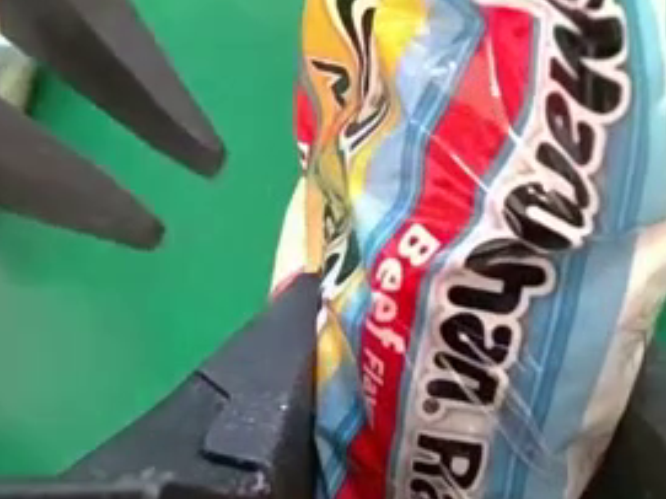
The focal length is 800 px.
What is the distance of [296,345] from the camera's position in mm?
83

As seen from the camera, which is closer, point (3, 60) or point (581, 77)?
point (581, 77)

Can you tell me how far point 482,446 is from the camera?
71 millimetres

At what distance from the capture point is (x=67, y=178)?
0.515 ft

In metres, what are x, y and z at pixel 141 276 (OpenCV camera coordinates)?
(-0.072, 0.010, 0.308)

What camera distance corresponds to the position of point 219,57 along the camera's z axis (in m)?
0.294

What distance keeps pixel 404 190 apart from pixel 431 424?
0.81 inches

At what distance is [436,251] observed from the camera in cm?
6.7

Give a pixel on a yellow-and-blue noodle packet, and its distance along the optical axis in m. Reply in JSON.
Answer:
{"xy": [482, 210], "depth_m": 0.065}

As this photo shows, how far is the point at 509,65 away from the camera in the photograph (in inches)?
2.55

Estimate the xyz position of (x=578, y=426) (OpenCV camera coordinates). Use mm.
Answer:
(21, 15, 69)

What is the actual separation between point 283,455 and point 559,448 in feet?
0.078

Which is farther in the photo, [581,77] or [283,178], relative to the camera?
[283,178]

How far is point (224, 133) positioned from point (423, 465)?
226 millimetres

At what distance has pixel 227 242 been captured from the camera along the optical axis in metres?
0.276

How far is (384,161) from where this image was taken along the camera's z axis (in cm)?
7.1
